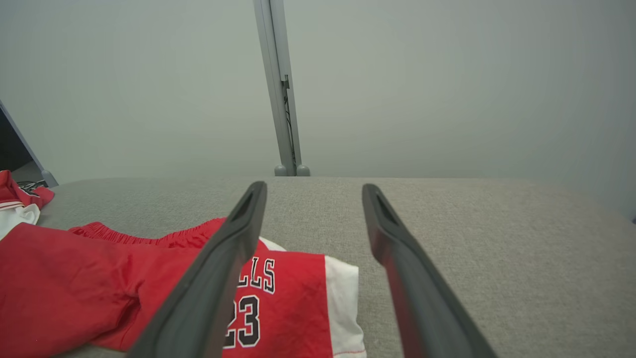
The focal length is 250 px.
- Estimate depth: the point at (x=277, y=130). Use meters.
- 0.690 m.
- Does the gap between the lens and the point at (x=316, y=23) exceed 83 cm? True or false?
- False.
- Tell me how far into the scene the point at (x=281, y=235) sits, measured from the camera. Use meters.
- 0.293 m.
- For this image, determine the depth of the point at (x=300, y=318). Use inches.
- 6.5 in.
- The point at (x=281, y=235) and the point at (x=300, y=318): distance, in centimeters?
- 13.4 cm.
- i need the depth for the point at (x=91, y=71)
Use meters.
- 0.674 m.
